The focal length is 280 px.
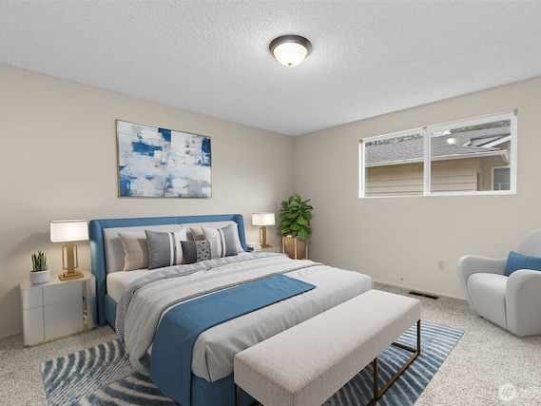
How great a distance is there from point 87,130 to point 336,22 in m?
2.92

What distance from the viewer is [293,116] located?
4.43 metres

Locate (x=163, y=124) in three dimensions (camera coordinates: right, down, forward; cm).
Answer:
(-146, -108, 392)

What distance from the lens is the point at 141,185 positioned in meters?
3.73

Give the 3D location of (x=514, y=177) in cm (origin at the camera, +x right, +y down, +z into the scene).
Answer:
(286, -30, 320)

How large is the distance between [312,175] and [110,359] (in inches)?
162

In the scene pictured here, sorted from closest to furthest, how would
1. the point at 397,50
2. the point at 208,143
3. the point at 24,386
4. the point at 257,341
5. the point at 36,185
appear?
the point at 257,341
the point at 24,386
the point at 397,50
the point at 36,185
the point at 208,143

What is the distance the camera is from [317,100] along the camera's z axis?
3.72 meters

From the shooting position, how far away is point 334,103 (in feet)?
12.5

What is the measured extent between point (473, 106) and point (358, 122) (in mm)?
1626

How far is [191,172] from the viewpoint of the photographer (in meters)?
4.17

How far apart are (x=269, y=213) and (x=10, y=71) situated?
140 inches

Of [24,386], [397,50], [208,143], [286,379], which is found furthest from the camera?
[208,143]

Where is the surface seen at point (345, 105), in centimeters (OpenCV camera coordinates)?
(105, -136, 388)

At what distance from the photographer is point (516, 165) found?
10.4ft

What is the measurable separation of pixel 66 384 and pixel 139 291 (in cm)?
75

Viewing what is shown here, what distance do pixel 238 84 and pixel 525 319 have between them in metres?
3.67

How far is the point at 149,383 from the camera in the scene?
2075mm

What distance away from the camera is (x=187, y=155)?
413 cm

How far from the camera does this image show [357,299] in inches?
90.6

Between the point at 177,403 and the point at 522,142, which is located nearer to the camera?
the point at 177,403

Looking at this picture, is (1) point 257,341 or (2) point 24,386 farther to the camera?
(2) point 24,386

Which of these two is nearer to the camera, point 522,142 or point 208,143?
point 522,142
